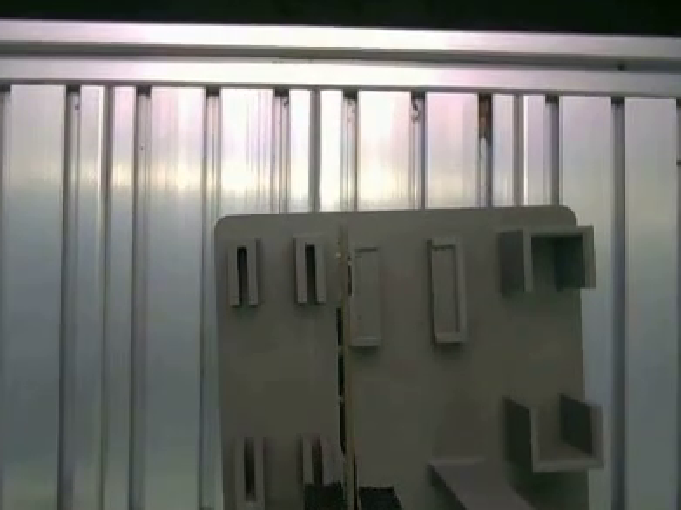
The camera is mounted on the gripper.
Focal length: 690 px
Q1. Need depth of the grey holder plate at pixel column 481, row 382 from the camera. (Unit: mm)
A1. 393 mm

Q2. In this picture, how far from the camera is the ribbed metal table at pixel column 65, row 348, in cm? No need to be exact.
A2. 38 cm

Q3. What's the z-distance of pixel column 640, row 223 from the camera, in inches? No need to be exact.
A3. 16 in

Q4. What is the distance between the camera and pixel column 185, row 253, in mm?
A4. 389 mm

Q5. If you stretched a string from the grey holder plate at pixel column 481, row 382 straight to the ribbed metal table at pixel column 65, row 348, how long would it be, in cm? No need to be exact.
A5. 24 cm

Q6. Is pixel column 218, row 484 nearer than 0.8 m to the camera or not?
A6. yes

